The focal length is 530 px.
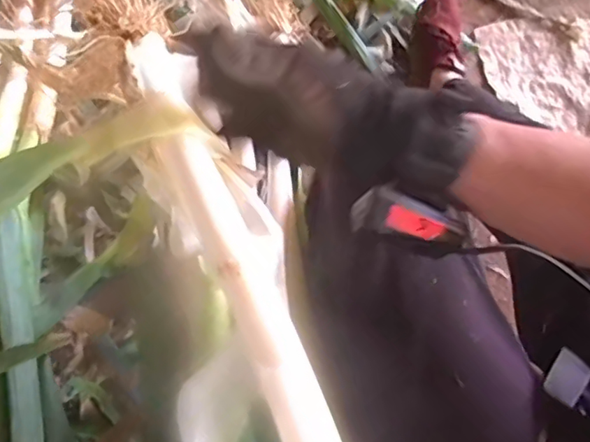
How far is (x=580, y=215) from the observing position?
336mm

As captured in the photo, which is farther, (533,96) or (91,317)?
(533,96)

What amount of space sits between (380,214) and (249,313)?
4.64 inches

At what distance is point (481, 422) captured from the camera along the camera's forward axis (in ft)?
1.255

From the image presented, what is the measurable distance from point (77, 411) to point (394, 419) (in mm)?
574

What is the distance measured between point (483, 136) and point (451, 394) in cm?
18.8

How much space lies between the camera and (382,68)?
1032 mm

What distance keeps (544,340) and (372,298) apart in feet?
0.887

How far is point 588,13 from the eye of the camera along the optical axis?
1.111 metres

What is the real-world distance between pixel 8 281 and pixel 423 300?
369mm

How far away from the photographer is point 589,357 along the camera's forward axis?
0.537 metres

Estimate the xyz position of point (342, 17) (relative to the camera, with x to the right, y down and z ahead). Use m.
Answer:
(0.083, -0.362, 1.014)

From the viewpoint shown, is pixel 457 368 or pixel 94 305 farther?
pixel 94 305

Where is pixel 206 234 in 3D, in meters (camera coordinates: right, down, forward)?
(-0.047, 0.009, 0.282)

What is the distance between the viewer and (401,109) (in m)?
0.338

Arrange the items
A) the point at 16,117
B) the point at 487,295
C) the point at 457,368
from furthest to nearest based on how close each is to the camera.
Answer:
the point at 16,117
the point at 487,295
the point at 457,368

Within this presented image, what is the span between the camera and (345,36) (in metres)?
1.027

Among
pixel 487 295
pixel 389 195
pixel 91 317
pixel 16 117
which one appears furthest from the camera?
pixel 16 117

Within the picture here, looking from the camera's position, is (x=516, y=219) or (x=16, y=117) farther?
(x=16, y=117)

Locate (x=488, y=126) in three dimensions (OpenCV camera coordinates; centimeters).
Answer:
(11.8, -5.5, 34.0)

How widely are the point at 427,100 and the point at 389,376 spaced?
19.9 centimetres

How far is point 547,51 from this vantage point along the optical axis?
107.5 cm

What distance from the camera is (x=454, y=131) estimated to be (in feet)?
1.110
